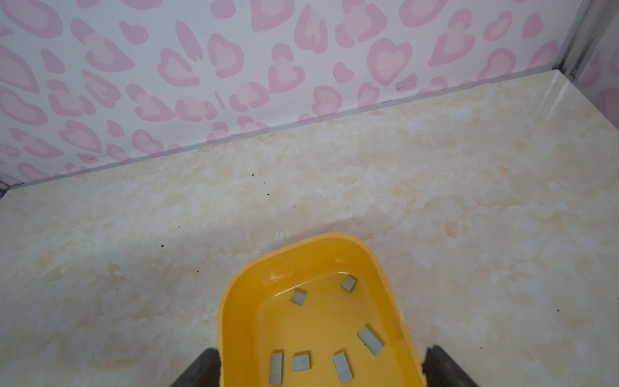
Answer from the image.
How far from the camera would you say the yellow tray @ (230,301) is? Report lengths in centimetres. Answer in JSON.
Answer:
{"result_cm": 27.1}
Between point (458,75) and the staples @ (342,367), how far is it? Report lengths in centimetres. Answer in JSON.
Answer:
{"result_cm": 47.7}
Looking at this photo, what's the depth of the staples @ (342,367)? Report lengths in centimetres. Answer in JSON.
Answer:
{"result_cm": 25.4}
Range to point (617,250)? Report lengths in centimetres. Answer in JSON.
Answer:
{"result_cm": 25.9}
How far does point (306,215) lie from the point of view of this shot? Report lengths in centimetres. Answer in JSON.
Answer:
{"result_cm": 38.2}
